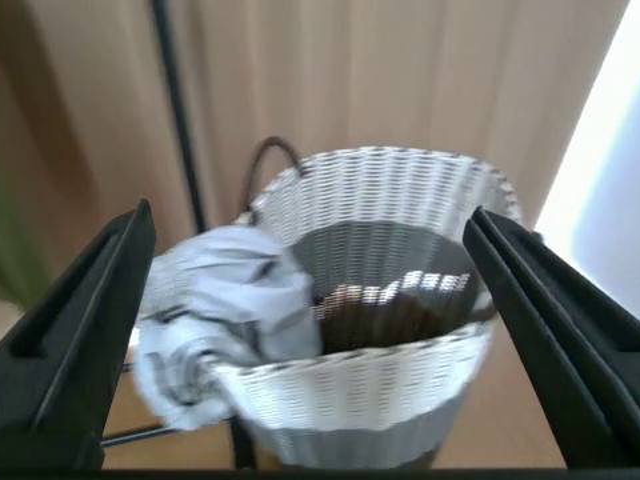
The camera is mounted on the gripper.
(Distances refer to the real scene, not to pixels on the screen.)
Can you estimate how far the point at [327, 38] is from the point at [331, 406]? around 56.3 centimetres
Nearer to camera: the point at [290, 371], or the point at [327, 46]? the point at [290, 371]
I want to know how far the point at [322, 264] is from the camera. around 78.3 centimetres
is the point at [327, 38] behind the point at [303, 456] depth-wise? yes
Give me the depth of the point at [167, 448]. around 69.1 centimetres
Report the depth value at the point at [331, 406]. around 42.4 centimetres
